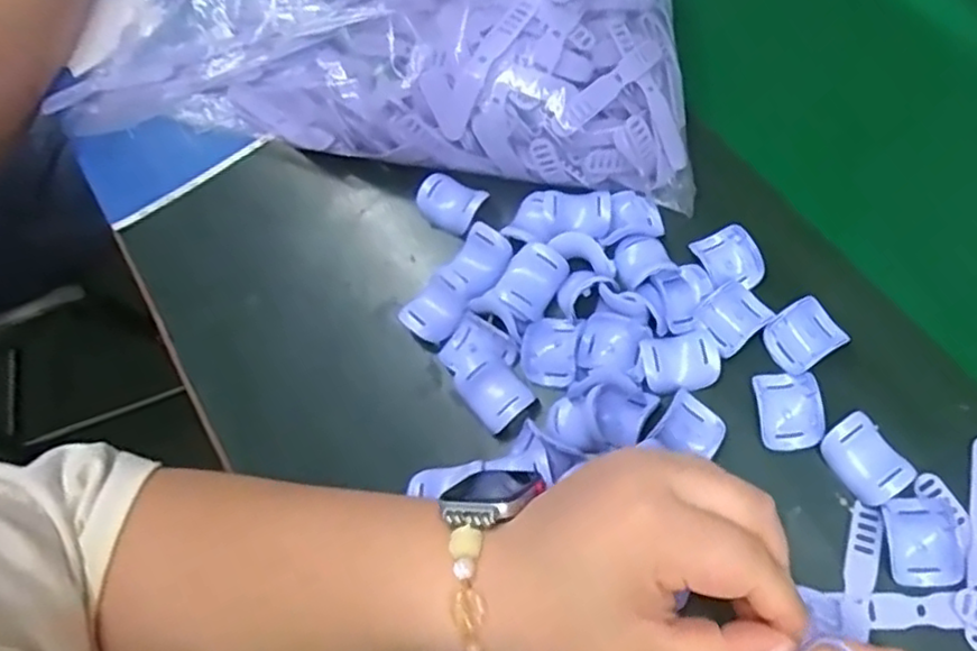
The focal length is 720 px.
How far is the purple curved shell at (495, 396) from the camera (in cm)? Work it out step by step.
Edges: (455, 376), (504, 429)
Physical size ≈ 3.8 cm
Size in the image = √((504 − 455)² + (429 − 376)²) = 72 px
Distance from the camera = focal length × physical size / size in the image = 720 × 3.8 / 72 = 38.0 cm
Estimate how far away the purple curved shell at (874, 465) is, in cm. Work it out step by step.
Edges: (834, 426), (897, 495)
Physical size ≈ 4.5 cm
Size in the image = √((897 − 834)² + (495 − 426)²) = 93 px
Distance from the camera = focal length × physical size / size in the image = 720 × 4.5 / 93 = 34.8 cm
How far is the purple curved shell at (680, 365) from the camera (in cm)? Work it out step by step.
Edges: (642, 372), (719, 355)
Physical size ≈ 4.1 cm
Size in the image = √((719 − 642)² + (372 − 355)²) = 79 px
Distance from the camera = focal length × physical size / size in the image = 720 × 4.1 / 79 = 37.4 cm
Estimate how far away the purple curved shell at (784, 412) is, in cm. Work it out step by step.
Edges: (787, 374), (787, 452)
Physical size ≈ 3.9 cm
Size in the image = 452 − 374 = 78 px
Distance from the camera = focal length × physical size / size in the image = 720 × 3.9 / 78 = 36.0 cm
